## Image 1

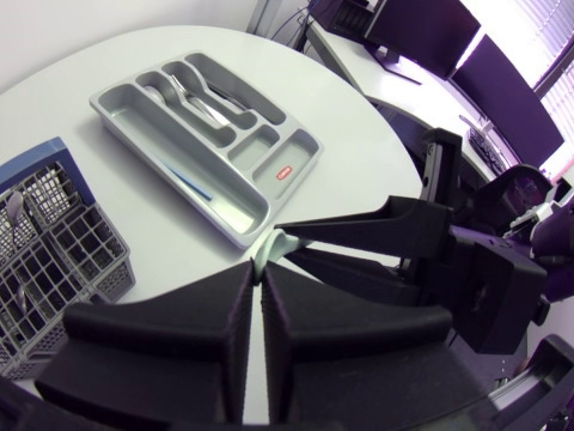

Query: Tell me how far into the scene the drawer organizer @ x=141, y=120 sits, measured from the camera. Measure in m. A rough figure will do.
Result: 0.41
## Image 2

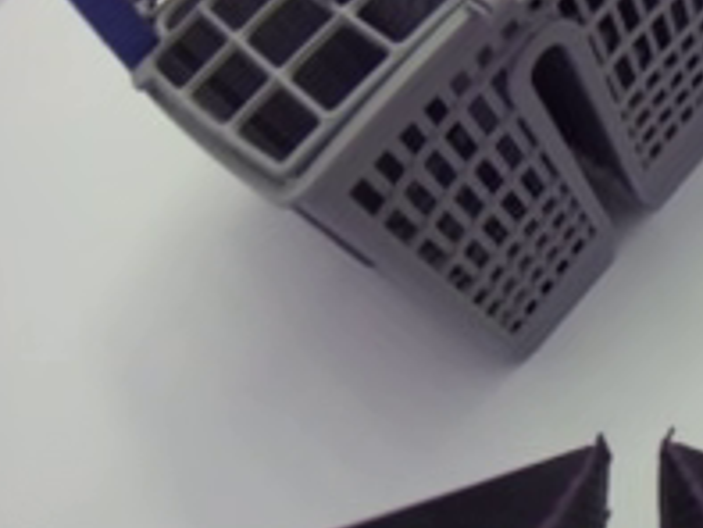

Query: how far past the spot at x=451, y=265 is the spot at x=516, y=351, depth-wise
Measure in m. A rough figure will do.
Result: 0.04
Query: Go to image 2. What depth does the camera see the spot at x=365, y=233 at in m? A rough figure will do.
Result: 0.16
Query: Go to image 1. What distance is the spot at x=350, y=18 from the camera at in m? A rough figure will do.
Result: 1.00
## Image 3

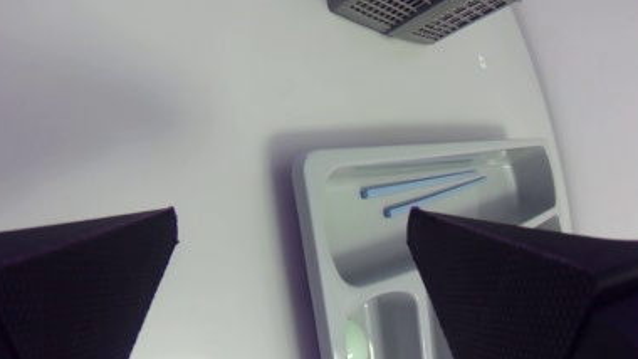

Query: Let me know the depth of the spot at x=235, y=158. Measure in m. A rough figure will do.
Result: 0.22
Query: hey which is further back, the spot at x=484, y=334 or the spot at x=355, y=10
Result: spot at x=355, y=10
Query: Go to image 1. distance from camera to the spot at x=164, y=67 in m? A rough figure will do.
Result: 0.43
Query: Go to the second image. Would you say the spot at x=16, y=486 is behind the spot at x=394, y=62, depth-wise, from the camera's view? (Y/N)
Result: Y
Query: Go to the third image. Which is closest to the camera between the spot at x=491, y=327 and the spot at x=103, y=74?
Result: spot at x=491, y=327
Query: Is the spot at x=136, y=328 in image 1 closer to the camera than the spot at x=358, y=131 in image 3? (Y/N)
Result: Y
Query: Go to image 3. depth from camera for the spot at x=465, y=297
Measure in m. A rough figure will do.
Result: 0.08
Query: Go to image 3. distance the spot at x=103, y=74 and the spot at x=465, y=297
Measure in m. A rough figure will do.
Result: 0.20
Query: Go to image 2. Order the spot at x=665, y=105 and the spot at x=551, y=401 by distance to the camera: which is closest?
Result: spot at x=665, y=105
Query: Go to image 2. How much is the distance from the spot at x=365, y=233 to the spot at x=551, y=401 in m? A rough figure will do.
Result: 0.10
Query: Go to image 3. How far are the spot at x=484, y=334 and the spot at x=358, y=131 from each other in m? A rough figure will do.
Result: 0.23
